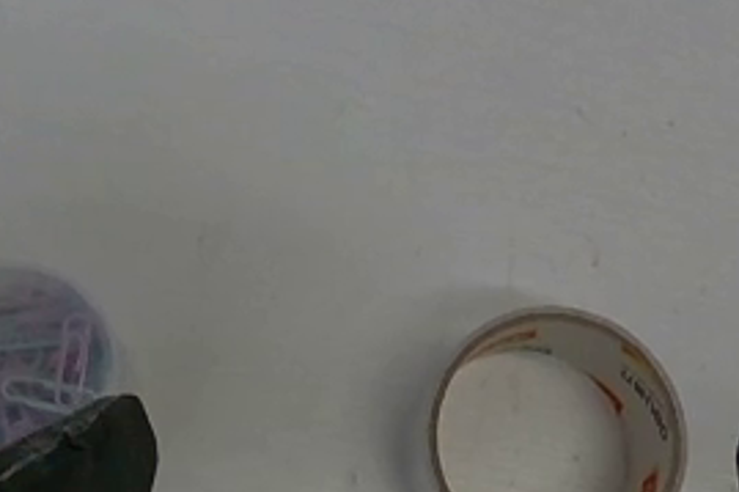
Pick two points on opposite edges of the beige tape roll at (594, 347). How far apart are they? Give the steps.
Actual size: about 8.8 cm
Edge pixels: (427, 442), (685, 442)
Size in pixels = 685 - 427 = 258 px
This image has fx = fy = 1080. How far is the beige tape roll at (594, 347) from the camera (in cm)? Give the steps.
Depth = focal length * actual size / size in pixels = 1080 * 8.8 / 258 = 36.8 cm
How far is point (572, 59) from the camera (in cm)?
42.3
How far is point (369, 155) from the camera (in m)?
0.396
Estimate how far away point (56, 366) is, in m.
0.306
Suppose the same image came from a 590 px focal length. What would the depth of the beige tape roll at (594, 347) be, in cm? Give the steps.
Depth = focal length * actual size / size in pixels = 590 * 8.8 / 258 = 20.1 cm
